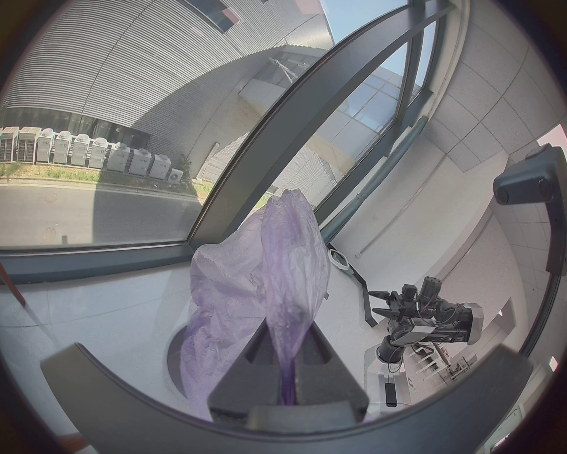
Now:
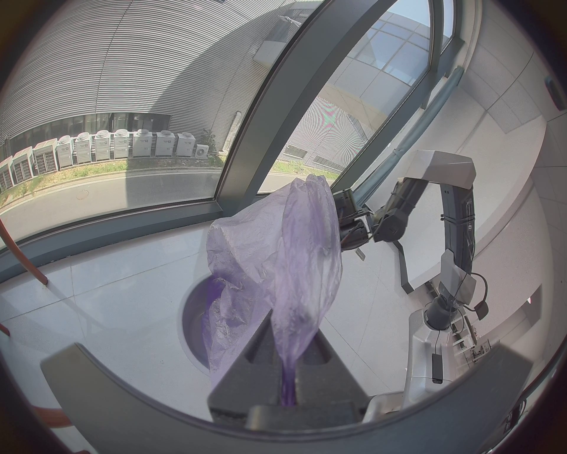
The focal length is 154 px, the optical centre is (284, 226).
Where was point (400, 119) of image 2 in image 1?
[363, 168]
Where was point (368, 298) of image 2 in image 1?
[331, 335]
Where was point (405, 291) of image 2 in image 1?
[369, 325]
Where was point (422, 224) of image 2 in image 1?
[383, 260]
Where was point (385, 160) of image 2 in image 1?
[348, 203]
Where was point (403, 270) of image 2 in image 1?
[366, 305]
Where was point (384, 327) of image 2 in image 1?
[349, 361]
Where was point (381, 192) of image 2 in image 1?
[344, 233]
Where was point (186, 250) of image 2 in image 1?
[158, 291]
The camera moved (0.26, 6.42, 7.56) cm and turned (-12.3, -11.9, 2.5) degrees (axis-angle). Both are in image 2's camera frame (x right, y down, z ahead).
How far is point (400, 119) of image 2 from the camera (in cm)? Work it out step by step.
Match in image 1: (363, 168)
Lens distortion: too large to triangulate
Estimated depth ≈ 112.5 cm
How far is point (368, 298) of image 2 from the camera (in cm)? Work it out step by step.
Match in image 1: (331, 335)
Lens distortion: too large to triangulate
Estimated depth ≈ 91.8 cm
